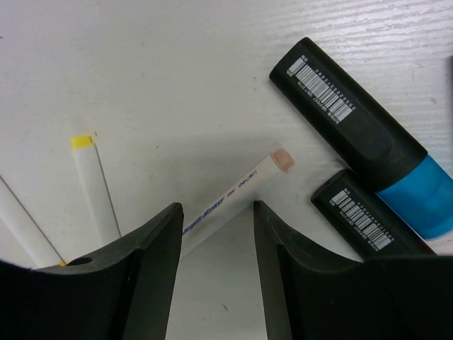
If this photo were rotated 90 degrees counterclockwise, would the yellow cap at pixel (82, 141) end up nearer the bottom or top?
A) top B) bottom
B
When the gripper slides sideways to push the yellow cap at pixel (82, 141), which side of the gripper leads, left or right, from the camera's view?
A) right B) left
B
